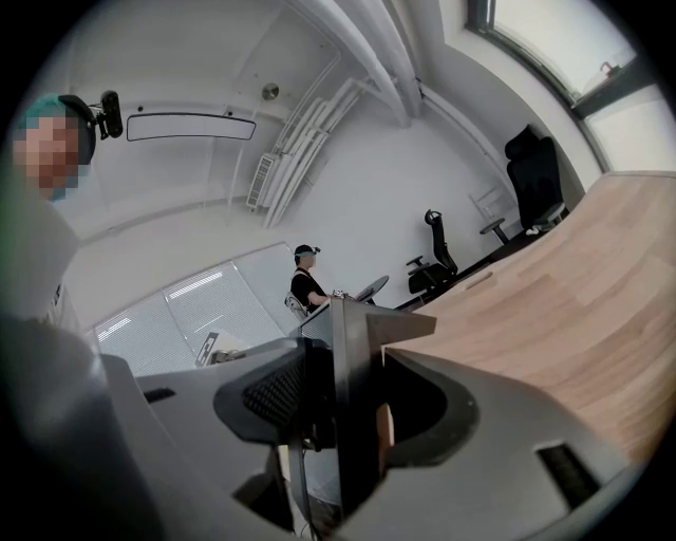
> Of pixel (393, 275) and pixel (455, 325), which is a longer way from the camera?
pixel (393, 275)
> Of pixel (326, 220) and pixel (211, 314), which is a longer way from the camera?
pixel (326, 220)
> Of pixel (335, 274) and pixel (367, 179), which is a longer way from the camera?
pixel (335, 274)
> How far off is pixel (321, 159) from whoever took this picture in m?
around 2.31 meters
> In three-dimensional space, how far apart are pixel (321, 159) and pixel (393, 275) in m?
around 2.20 meters
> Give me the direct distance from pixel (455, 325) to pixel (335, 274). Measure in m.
around 2.50 meters
